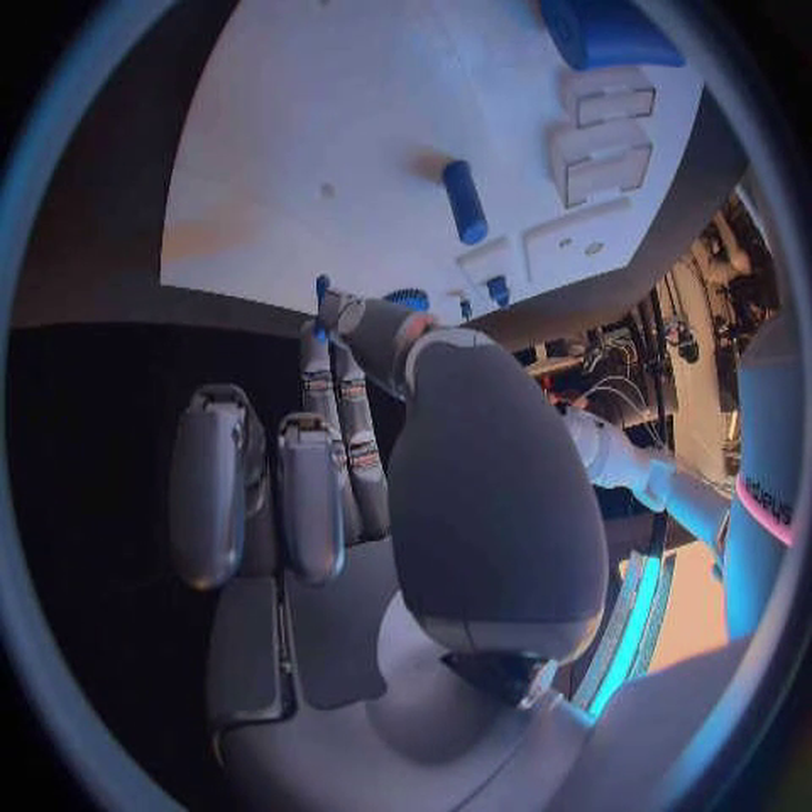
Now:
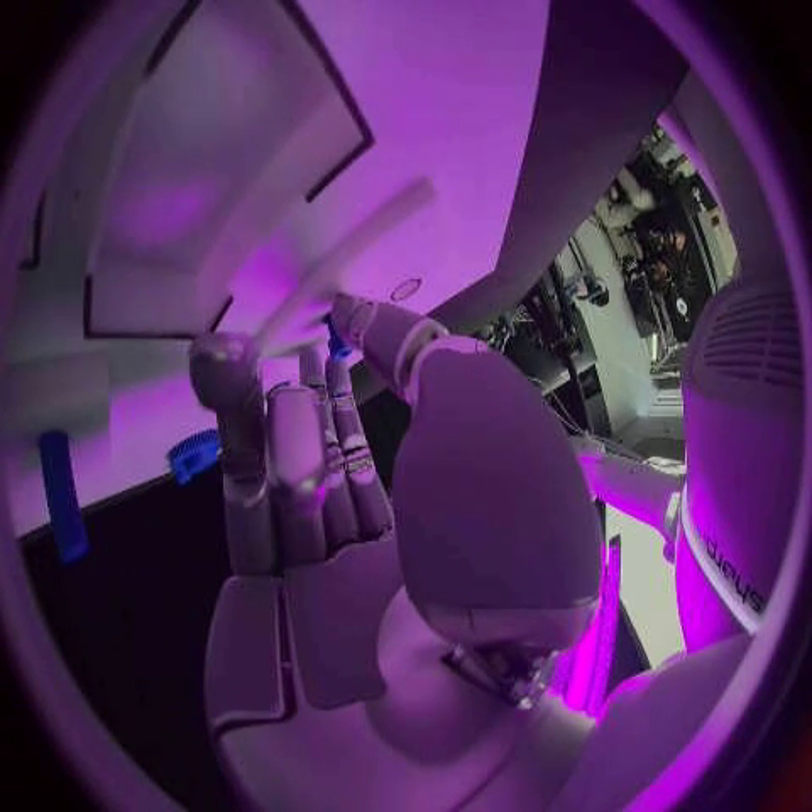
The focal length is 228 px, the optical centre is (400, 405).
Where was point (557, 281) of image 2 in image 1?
[656, 311]
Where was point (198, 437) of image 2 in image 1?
[422, 291]
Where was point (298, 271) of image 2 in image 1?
[579, 208]
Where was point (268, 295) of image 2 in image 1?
[564, 210]
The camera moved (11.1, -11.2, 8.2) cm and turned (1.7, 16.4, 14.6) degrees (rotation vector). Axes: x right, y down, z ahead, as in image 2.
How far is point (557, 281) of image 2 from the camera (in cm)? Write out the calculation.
In image 1: (656, 311)
Lens distortion: too large to triangulate
Depth ≈ 54.3 cm
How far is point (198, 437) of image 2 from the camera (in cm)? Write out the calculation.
In image 1: (422, 291)
Lens distortion: too large to triangulate
Depth ≈ 15.7 cm
